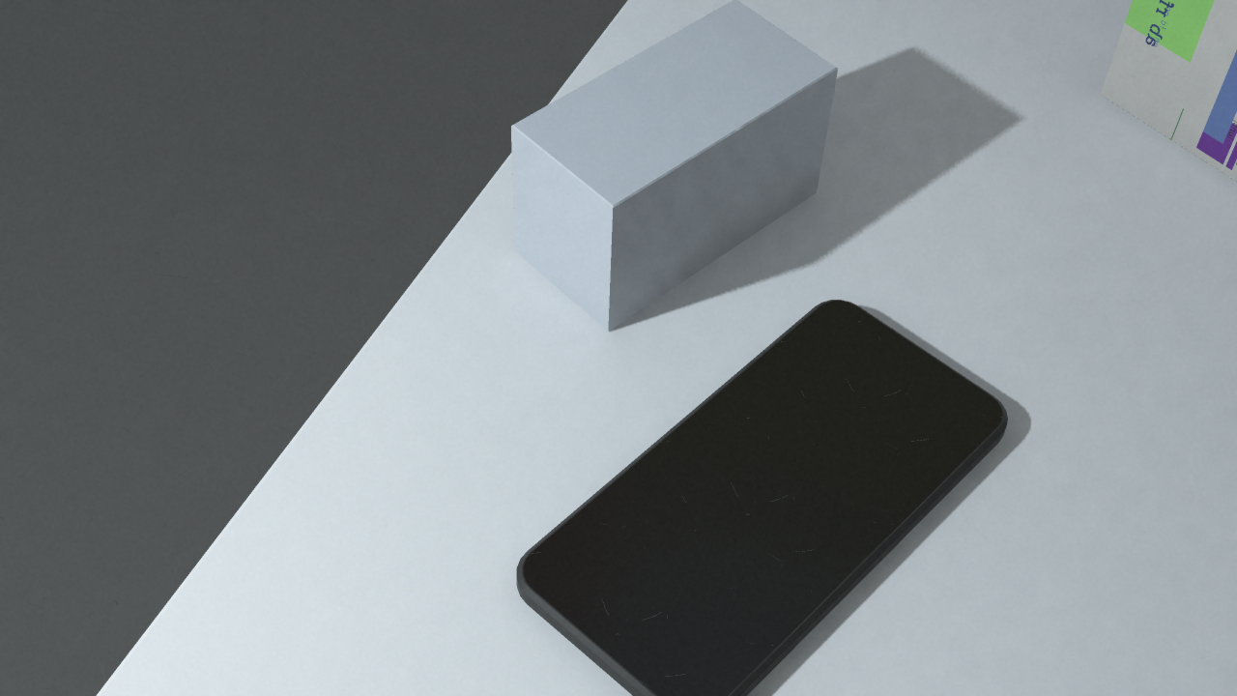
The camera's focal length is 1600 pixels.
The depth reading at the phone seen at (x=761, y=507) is 477 mm.
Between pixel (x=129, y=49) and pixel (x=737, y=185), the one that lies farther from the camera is pixel (x=129, y=49).
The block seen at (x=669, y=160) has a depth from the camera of 500 mm.
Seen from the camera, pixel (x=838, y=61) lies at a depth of 624 mm.
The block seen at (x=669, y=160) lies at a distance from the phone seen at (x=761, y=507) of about 112 mm.
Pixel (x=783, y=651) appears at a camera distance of 448 mm.
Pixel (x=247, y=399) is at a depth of 1448 mm.
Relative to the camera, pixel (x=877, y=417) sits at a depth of 501 mm.
